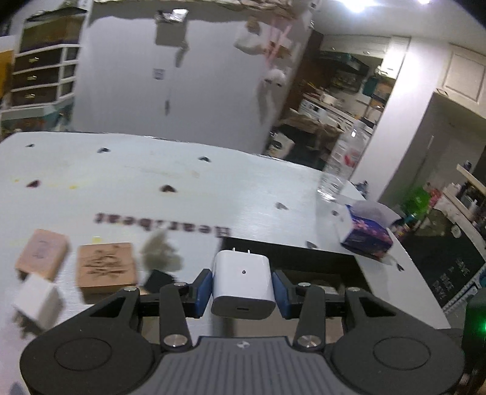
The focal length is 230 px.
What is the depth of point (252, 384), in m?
0.044
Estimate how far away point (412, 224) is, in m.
1.364
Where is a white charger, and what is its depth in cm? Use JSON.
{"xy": [242, 276], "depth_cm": 13.7}
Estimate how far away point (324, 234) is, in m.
0.442
